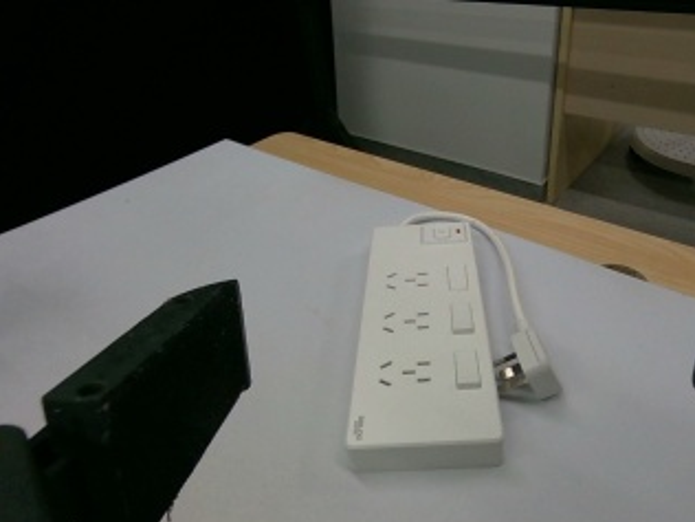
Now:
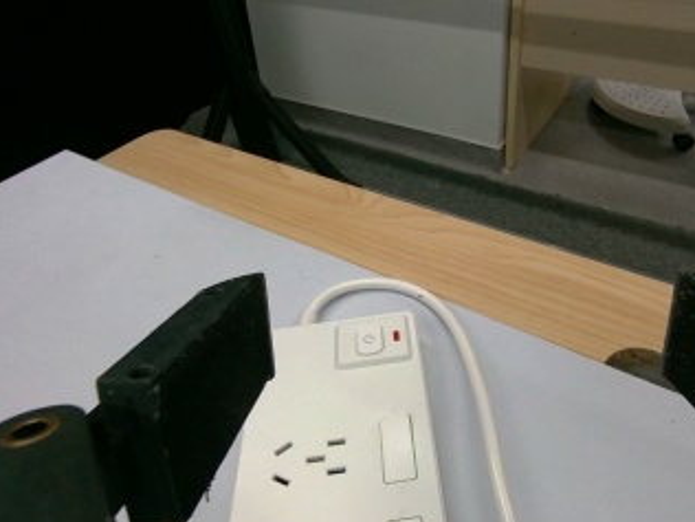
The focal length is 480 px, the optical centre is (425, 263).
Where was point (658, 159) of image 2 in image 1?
[691, 203]
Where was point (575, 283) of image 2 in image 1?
[578, 230]
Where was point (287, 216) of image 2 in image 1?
[380, 186]
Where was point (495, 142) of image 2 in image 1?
[538, 178]
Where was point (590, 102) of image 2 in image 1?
[629, 151]
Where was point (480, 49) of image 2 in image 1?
[529, 97]
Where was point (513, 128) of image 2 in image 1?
[555, 166]
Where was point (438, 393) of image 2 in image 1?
[481, 269]
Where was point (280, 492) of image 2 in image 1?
[390, 293]
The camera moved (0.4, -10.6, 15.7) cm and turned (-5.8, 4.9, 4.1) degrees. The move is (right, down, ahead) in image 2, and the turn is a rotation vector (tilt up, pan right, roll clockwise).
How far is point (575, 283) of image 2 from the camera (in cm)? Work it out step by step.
Same point in image 1: (578, 230)
Lens distortion: small
With the camera's turn undone = (578, 230) rotated by (5.8, -4.9, -4.1) degrees = (531, 173)
Disparity in y = 173 - 283 = -110 px
Pixels from centre = 173 - 263 = -90 px
Depth = (focal length * move down - pixels from centre * move ahead) / disparity = (480 * (-10.6) - (-90) * 15.7) / (-110) = (-5088 - (-1413)) / (-110) = -3675 / (-110) = 33.4 cm
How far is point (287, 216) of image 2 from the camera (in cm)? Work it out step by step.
Same point in image 1: (380, 186)
Lens distortion: small
With the camera's turn undone = (380, 186) rotated by (5.8, -4.9, -4.1) degrees = (329, 139)
Disparity in y = 139 - 216 = -77 px
Pixels from centre = 139 - 263 = -124 px
Depth = (focal length * move down - pixels from centre * move ahead) / disparity = (480 * (-10.6) - (-124) * 15.7) / (-77) = (-5088 - (-1946.8)) / (-77) = -3141.2 / (-77) = 40.8 cm
